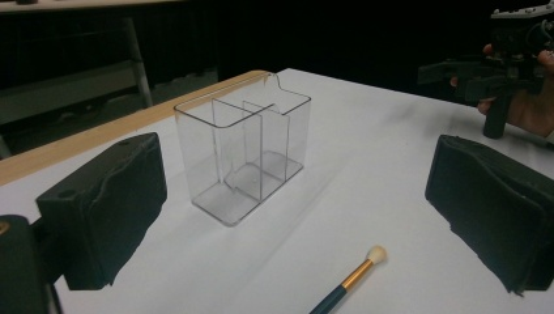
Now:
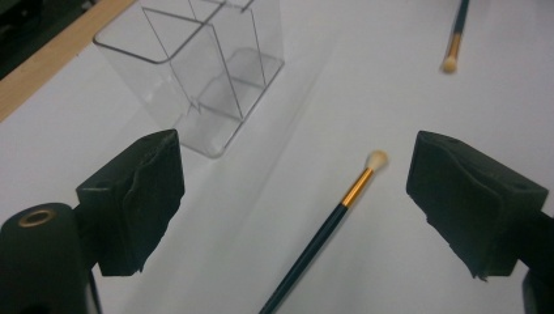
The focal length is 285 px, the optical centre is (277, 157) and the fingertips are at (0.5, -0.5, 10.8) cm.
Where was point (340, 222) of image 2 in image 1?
[339, 303]
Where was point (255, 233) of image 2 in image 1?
[253, 299]
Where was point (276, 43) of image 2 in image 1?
[299, 152]
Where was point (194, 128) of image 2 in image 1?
[218, 199]
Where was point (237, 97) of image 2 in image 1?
[261, 182]
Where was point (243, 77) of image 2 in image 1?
[268, 170]
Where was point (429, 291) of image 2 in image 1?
out of view
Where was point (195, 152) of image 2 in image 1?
[213, 218]
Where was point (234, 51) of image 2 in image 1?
[265, 151]
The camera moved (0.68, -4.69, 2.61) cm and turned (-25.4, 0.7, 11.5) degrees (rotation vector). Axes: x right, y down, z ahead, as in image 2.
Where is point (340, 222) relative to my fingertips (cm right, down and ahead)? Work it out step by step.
In image 1: (339, 303)
Lens distortion: small
With the camera's turn undone = (339, 303) rotated by (25.4, -0.7, -11.5) degrees = (342, 153)
Shift in y = 153 - 222 = -69 px
Pixels from centre = 153 - 157 = -4 px
Depth = (focal length * move down - pixels from centre * move ahead) / shift = (285 * (-4.69) - (-4) * 2.61) / (-69) = (-1336.65 - (-10.44)) / (-69) = -1326.21 / (-69) = 19.2 cm
Right of the camera = (x - centre x) * depth / focal length = (340 - 277) * 19.2 / 285 = 4.2 cm
Down from the camera = (y - centre y) * depth / focal length = (222 - 157) * 19.2 / 285 = 4.4 cm
From the fingertips = (right, down, depth) - fingertips = (4.2, 4.4, 19.2) - (0.5, -0.5, 10.8) = (3.7, 4.9, 8.4) cm
Would the fingertips close on that exact spot? no
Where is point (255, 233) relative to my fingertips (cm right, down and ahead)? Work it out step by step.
In image 1: (253, 299)
Lens distortion: small
With the camera's turn undone = (253, 299) rotated by (25.4, -0.7, -11.5) degrees = (266, 165)
Shift in y = 165 - 233 = -68 px
Pixels from centre = 165 - 157 = 8 px
Depth = (focal length * move down - pixels from centre * move ahead) / shift = (285 * (-4.69) - 8 * 2.61) / (-68) = (-1336.65 - 20.88) / (-68) = -1357.53 / (-68) = 20.0 cm
Right of the camera = (x - centre x) * depth / focal length = (255 - 277) * 20.0 / 285 = -1.5 cm
Down from the camera = (y - centre y) * depth / focal length = (233 - 157) * 20.0 / 285 = 5.3 cm
From the fingertips = (right, down, depth) - fingertips = (-1.5, 5.3, 20.0) - (0.5, -0.5, 10.8) = (-2.0, 5.8, 9.2) cm
Would the fingertips close on that exact spot? no
